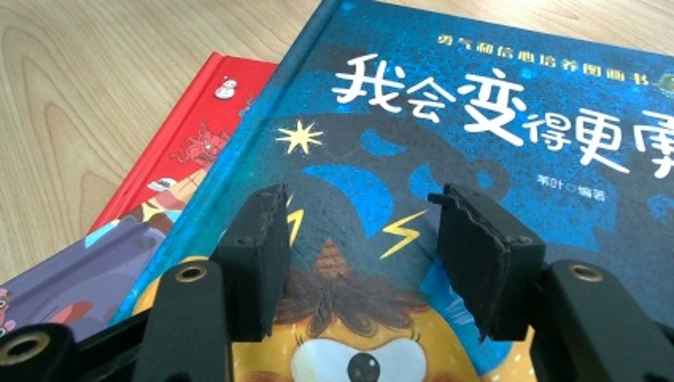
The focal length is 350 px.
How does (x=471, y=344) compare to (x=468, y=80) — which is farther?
(x=468, y=80)

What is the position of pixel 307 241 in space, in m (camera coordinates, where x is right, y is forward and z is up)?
(-0.009, 0.110, -0.016)

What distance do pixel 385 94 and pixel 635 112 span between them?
0.330 feet

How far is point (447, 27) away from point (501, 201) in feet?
0.321

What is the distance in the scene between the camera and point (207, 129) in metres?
0.160

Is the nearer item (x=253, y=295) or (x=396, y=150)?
(x=253, y=295)

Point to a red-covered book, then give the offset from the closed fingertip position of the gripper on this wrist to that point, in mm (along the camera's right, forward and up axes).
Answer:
[191, 134], offset (-75, 46, 32)

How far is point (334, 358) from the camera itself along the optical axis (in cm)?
9.3

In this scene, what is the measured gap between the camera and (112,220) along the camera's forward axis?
0.135m

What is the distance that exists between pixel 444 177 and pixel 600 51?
0.357 ft

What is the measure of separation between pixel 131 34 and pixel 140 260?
17.0cm

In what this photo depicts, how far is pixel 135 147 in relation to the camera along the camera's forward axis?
0.169 meters

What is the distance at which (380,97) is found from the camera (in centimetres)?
14.3

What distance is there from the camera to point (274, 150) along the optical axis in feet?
0.425

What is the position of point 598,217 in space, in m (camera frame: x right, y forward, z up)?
(0.087, 0.114, -0.009)

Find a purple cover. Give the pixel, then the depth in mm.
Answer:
(70, 287), 112 mm

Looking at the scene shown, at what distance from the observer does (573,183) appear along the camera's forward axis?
12.1 centimetres

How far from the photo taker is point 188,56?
0.204 metres

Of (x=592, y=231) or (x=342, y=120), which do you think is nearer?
(x=592, y=231)
